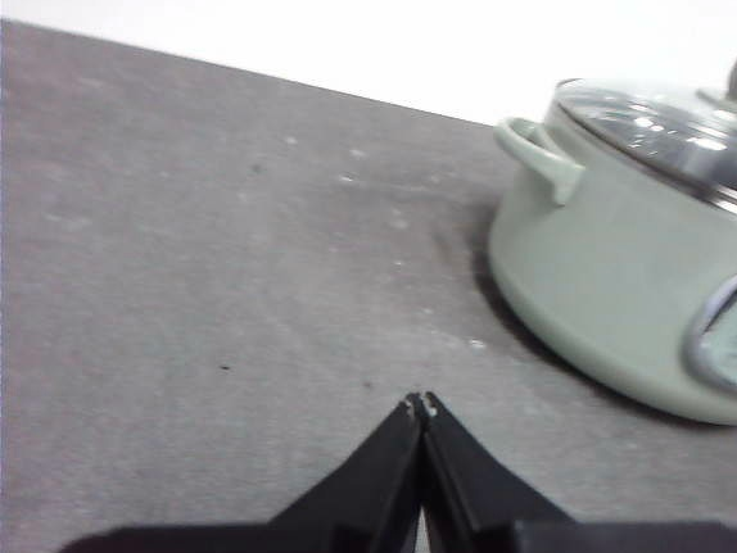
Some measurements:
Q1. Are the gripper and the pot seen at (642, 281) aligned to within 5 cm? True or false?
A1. false

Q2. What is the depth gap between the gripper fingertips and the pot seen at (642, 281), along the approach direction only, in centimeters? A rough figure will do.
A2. 18 cm

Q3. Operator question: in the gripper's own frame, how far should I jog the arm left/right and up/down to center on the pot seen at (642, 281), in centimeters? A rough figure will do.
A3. right by 12 cm, down by 3 cm

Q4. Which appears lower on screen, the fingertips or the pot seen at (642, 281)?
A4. the fingertips

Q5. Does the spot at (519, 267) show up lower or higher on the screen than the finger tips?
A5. higher

